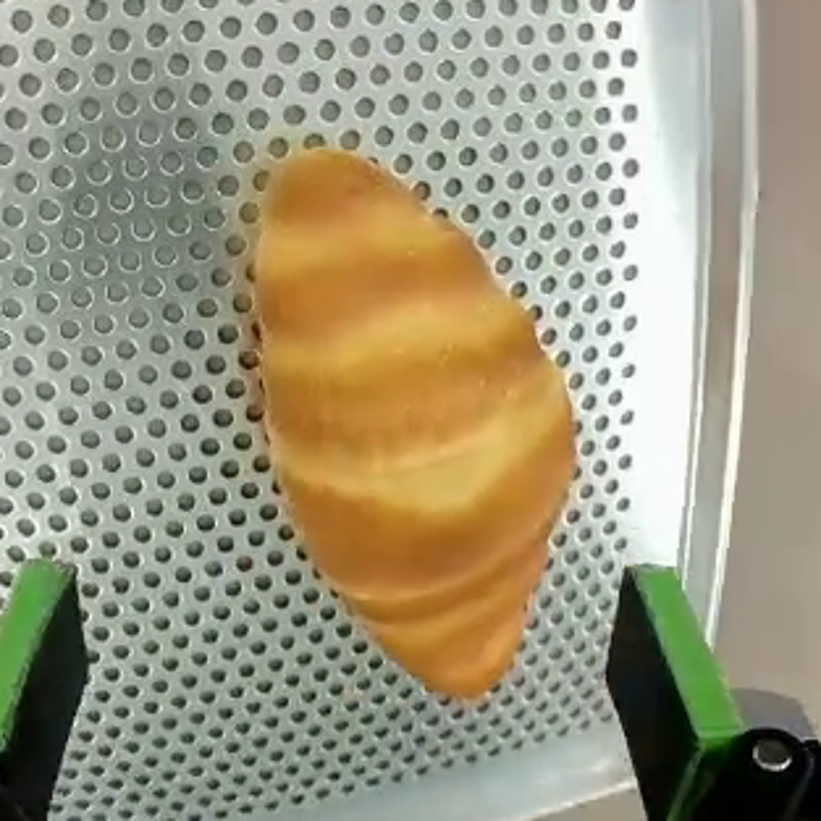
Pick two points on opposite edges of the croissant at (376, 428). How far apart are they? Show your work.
Actual size ≈ 6.5 cm
Endpoints: (272, 452), (566, 385)
Apparent size = sqrt((566 - 272)^2 + (452 - 385)^2) = 302 px
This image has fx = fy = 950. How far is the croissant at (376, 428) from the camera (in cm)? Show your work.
Depth = focal length * actual size / apparent size = 950 * 6.5 / 302 = 20.4 cm
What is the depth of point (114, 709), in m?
0.246
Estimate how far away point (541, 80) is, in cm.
21.9
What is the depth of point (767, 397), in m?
0.265
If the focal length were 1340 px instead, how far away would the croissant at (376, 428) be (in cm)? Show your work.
Depth = focal length * actual size / apparent size = 1340 * 6.5 / 302 = 28.8 cm
